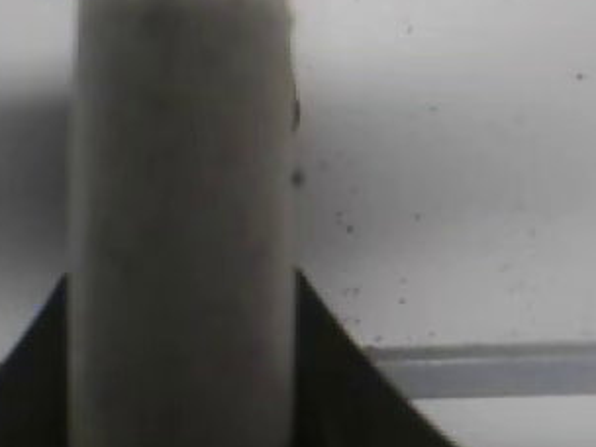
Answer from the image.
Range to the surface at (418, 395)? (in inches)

Close to 5.8 in.

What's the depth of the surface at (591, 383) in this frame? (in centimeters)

Estimated at 14.8 cm.

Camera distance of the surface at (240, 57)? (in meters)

0.085 m or so.

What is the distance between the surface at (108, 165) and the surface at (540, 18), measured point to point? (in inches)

approx 2.9 in

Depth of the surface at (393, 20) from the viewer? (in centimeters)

Depth: 13.3 cm.

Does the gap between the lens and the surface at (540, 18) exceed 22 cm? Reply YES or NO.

NO

